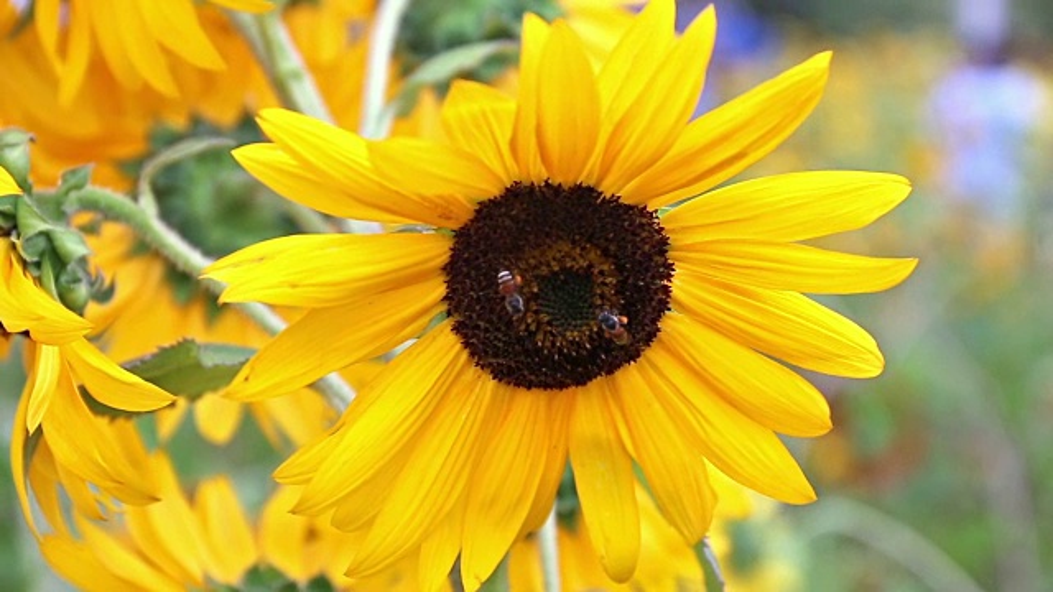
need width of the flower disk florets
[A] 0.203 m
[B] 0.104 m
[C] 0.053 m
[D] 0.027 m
[C] 0.053 m
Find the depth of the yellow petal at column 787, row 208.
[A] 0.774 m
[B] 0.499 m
[B] 0.499 m
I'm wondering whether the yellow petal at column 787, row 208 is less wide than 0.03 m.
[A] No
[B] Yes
[B] Yes
